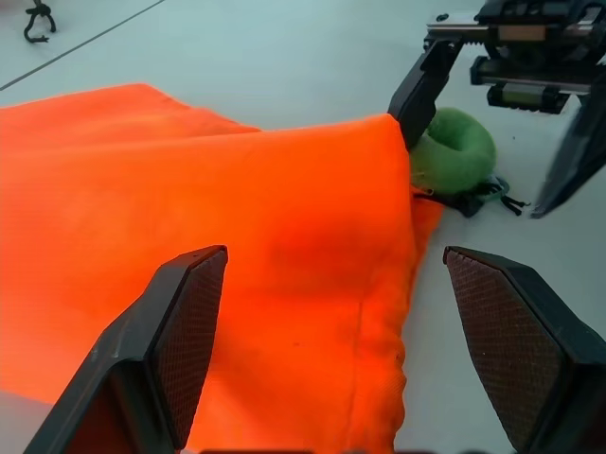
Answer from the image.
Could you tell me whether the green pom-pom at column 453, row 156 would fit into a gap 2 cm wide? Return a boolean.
false
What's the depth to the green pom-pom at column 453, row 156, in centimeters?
around 19.6 cm
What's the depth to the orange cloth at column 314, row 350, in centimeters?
around 12.0 cm
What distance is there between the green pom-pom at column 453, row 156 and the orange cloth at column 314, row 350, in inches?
around 5.2 in
